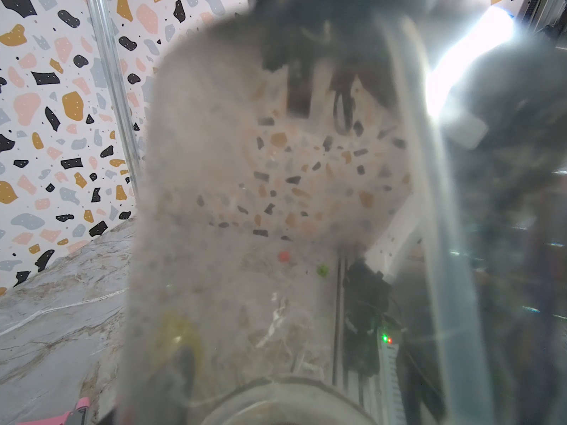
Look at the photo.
Distance from camera: which is greater, point (82,367) or point (31,24)?

point (31,24)

Depth to point (42,72), please.

59.2 cm

If you measured straight from point (82,367) to point (50,317) with a ruler, what would you get?

15.7 cm

From where this photo was taken, how far away is point (85,139)?

70.4 cm

